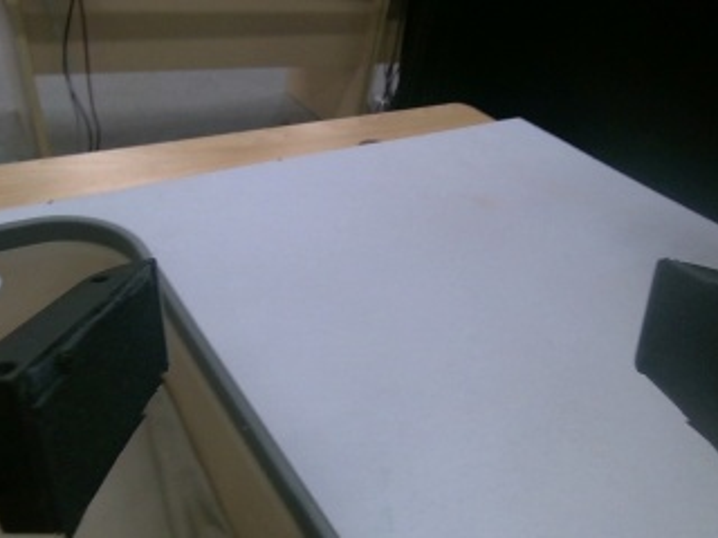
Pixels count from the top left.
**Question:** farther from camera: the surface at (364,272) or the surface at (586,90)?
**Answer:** the surface at (586,90)

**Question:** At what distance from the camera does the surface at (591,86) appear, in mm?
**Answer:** 1034 mm

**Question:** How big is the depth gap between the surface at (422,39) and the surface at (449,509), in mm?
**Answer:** 1320 mm

